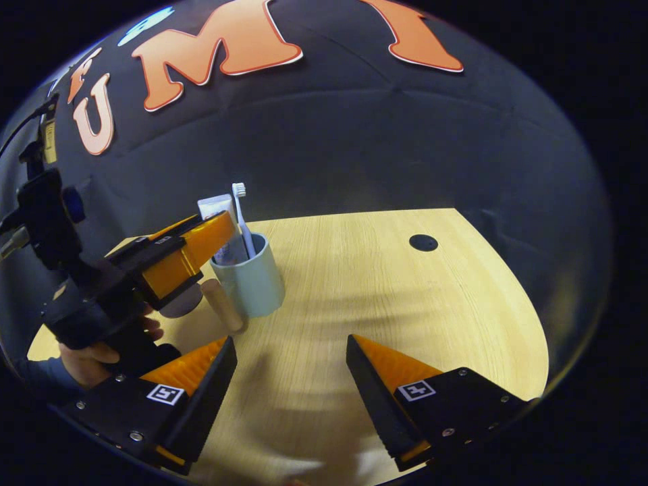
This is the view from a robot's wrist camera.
How far is the point at (321, 109) from where the picture was taken?
a) 14 centimetres b) 21 centimetres c) 31 centimetres
-> c
Tell me the distance from the viewpoint to the point at (369, 236).
a) 41 centimetres b) 360 centimetres c) 84 centimetres d) 174 centimetres
-> a
Say which is nearer to the lens: the point at (220, 300) or the point at (359, 289).
a) the point at (220, 300) b) the point at (359, 289)
-> a
how far away is the point at (443, 348) from the camera in this shot
a) 37 centimetres b) 11 centimetres c) 20 centimetres d) 69 centimetres
-> c
How far off is the point at (251, 395) from whoever took this picture?
a) 9 centimetres b) 17 centimetres
-> b
